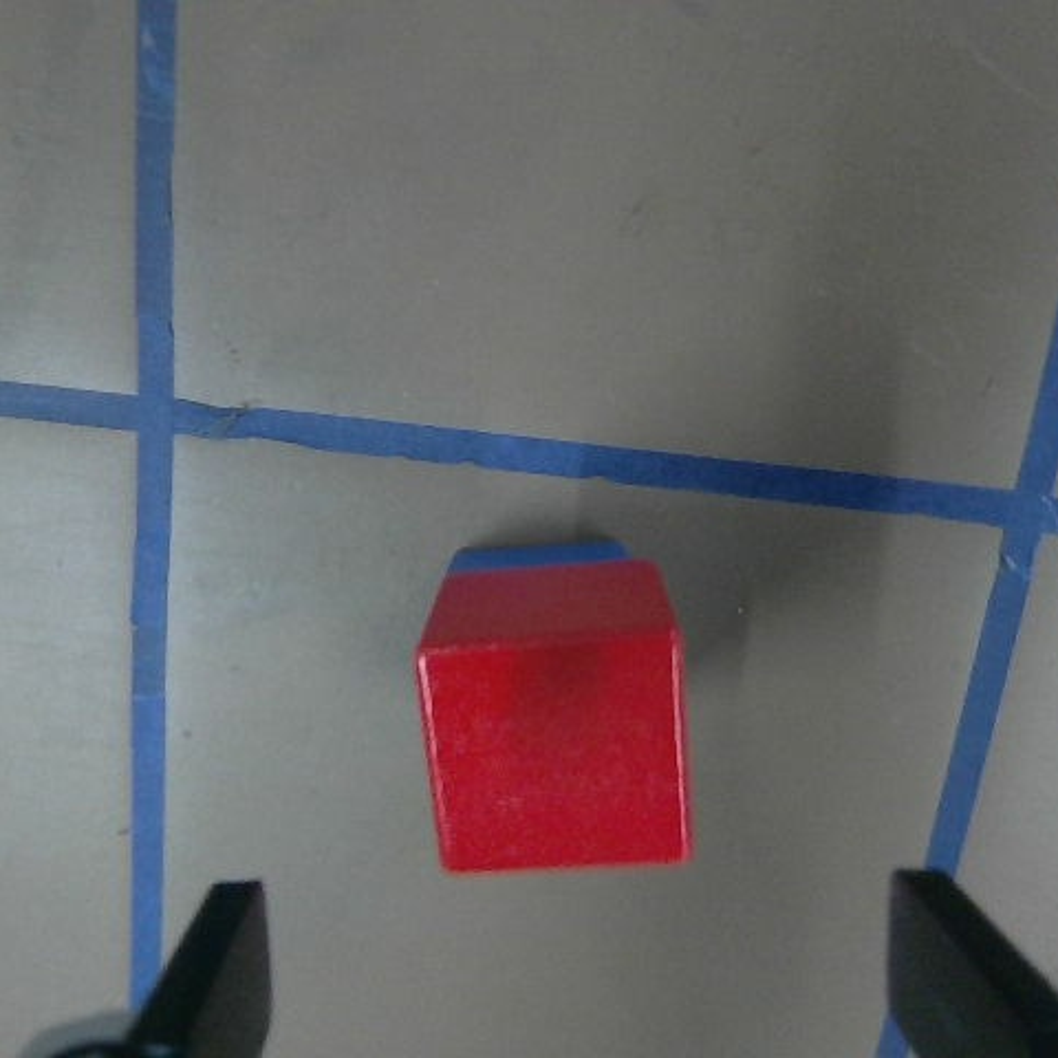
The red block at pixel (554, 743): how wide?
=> about 4.9 cm
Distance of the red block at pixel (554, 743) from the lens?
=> about 19.2 cm
